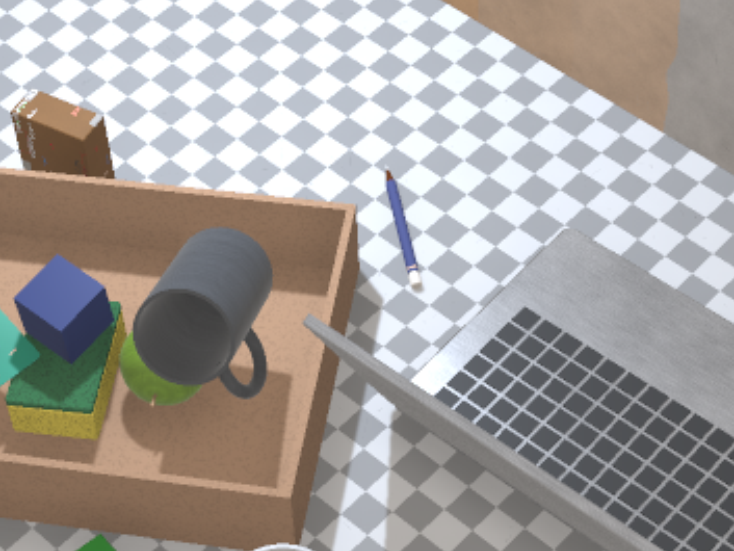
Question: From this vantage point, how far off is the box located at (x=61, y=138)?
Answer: around 1.62 m

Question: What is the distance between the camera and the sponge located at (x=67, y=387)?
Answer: around 1.51 m

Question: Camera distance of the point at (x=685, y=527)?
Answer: around 1.46 m

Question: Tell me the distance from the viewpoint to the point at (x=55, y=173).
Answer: around 1.60 m

